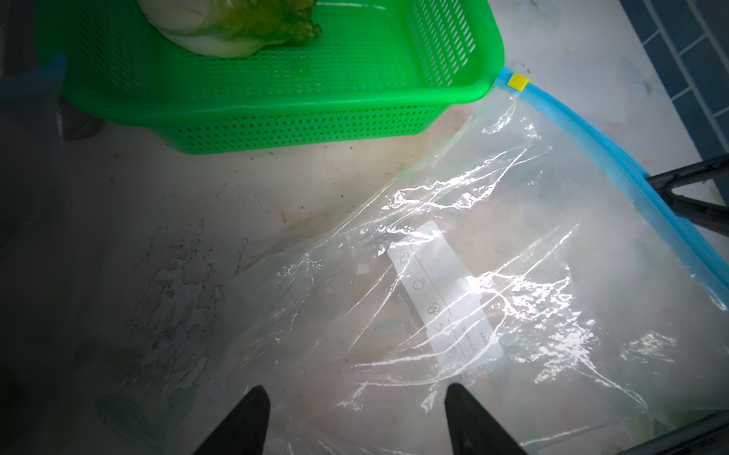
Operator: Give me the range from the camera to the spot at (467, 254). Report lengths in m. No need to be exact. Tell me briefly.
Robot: Around 0.29 m.
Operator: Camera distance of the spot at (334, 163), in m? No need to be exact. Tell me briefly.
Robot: Close to 0.29 m.
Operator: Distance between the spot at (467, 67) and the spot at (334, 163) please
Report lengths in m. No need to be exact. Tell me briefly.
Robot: The distance is about 0.16 m.
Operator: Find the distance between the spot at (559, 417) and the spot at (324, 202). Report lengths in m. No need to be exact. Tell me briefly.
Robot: Roughly 0.33 m.
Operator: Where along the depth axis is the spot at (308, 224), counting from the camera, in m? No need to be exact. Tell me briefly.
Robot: That's 0.27 m.
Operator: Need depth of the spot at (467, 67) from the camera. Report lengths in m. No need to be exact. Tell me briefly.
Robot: About 0.26 m from the camera.
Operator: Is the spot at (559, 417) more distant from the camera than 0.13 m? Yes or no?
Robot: yes
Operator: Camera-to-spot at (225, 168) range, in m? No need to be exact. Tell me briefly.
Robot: I'd say 0.27 m.
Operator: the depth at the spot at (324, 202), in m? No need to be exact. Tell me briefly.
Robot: Roughly 0.28 m from the viewpoint.
